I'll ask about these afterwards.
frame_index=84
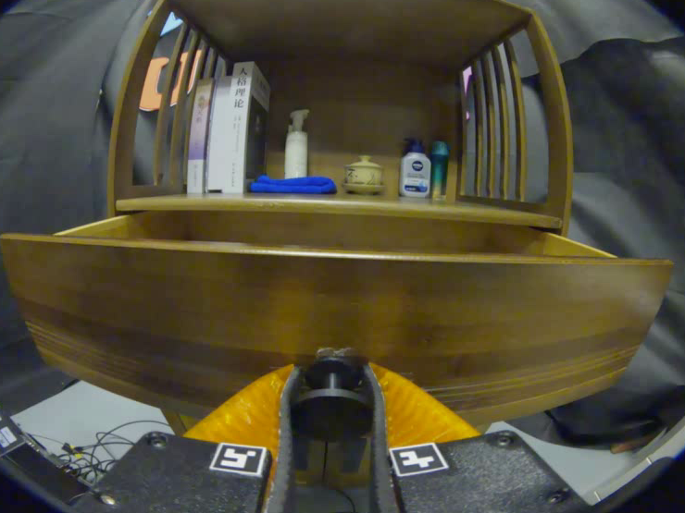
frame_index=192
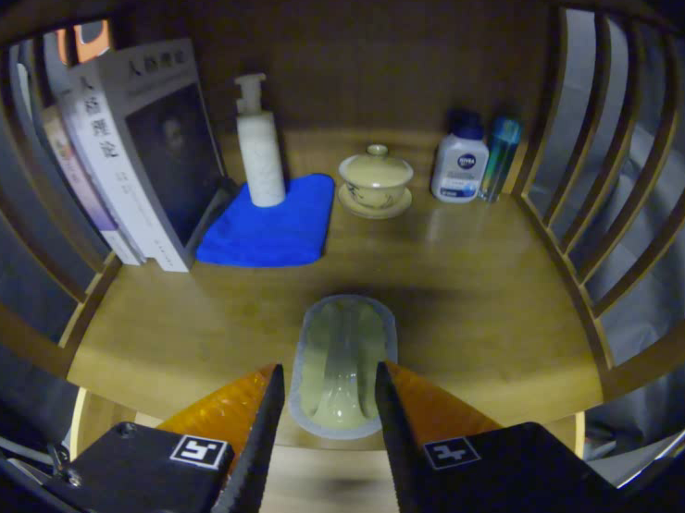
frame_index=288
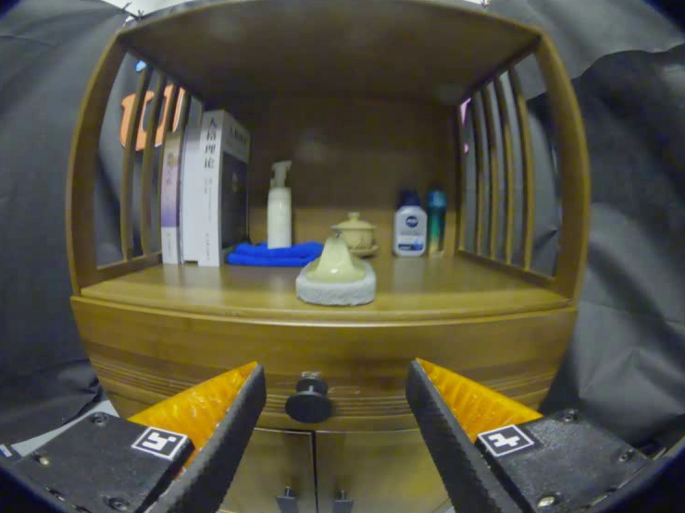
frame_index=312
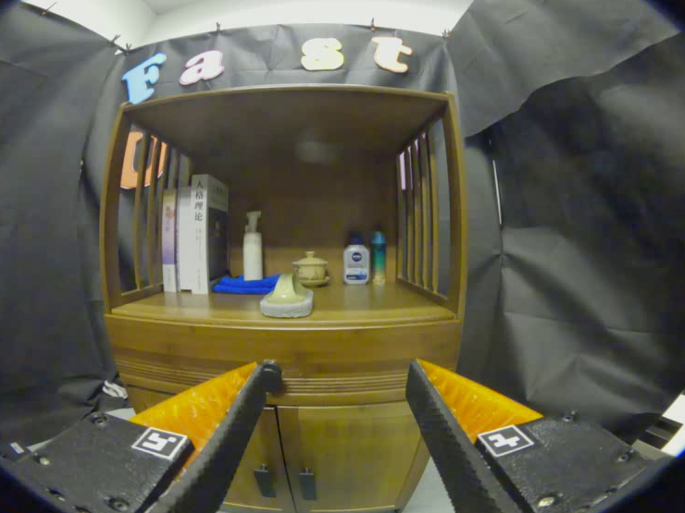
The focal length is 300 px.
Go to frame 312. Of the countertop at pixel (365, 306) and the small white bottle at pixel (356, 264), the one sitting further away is the small white bottle.
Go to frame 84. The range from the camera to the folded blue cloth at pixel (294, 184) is 465 millimetres.
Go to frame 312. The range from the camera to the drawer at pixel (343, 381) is 381 millimetres.
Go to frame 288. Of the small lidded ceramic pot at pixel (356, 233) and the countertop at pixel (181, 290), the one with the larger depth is the small lidded ceramic pot.
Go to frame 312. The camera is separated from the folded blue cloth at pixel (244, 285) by 564 millimetres.
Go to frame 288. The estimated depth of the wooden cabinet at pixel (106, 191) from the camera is 850 millimetres.
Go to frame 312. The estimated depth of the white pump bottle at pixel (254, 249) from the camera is 664 millimetres.
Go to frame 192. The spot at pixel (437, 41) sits 224 millimetres from the camera.
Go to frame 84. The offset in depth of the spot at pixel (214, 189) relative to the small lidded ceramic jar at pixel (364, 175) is -82 millimetres.
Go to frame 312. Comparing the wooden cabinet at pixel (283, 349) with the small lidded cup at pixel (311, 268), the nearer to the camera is the wooden cabinet.
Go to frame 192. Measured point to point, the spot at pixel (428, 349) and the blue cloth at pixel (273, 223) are 216 millimetres apart.
